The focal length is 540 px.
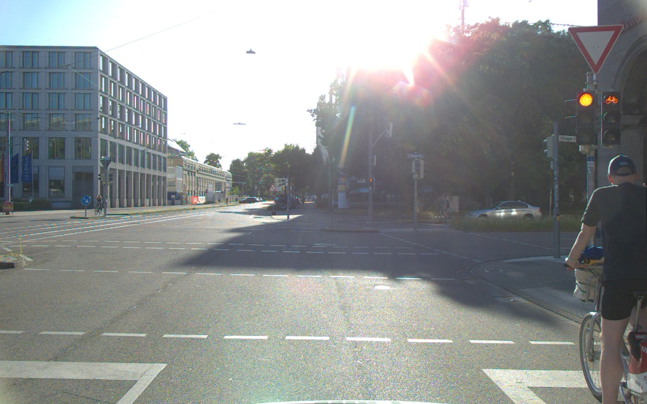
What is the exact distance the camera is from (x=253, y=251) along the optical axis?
16.2 m

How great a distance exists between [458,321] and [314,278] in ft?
13.4

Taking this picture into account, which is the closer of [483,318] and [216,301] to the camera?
[483,318]

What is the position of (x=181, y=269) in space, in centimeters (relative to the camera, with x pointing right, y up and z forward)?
(-319, -146, 1177)

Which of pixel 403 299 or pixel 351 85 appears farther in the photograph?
pixel 351 85

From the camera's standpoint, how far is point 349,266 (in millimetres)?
12937

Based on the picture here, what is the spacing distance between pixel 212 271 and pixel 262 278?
1.35 meters

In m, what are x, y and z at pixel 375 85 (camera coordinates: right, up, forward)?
(4.02, 9.26, 46.37)

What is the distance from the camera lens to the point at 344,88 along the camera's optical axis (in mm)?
51862

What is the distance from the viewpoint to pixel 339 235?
2230 cm

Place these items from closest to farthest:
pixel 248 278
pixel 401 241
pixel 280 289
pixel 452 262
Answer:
pixel 280 289
pixel 248 278
pixel 452 262
pixel 401 241

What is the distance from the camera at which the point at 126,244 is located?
56.7 feet

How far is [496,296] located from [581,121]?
3076 millimetres

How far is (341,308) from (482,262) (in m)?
7.26

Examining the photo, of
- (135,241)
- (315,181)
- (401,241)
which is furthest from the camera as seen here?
(315,181)

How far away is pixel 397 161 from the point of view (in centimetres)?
4408

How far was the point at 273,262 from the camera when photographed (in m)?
13.7

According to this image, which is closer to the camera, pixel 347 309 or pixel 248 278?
pixel 347 309

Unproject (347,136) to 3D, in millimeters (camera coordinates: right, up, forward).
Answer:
(1558, 5083, 46353)

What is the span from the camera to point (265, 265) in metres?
12.9

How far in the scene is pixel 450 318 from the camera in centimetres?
751

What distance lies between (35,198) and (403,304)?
7843cm

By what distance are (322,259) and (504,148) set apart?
32.9 metres
